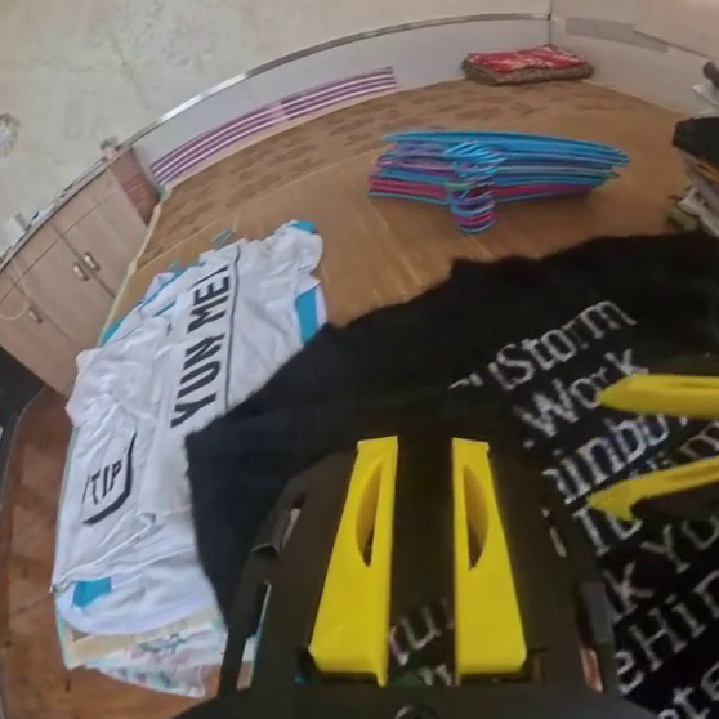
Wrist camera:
What's the camera depth reading for the surface at x=488, y=155?
=> 50.7 centimeters
Camera distance of the surface at x=625, y=357?
=> 31.0 centimeters
Work out which of the surface at x=665, y=304 and the surface at x=195, y=197 is closer to the camera.
=> the surface at x=665, y=304
need distance the surface at x=195, y=197 to the surface at x=263, y=242
=> 96.2 centimeters
Let me know the depth of the surface at x=263, y=242.
=> 77.3 centimeters
How much farther from the viewer is the surface at x=638, y=262 than the surface at x=678, y=446?
=> 13.5 centimeters
How far would I have to move to get from the surface at x=625, y=357 to the surface at x=678, y=446 in a straight line?
=> 10.7 centimeters
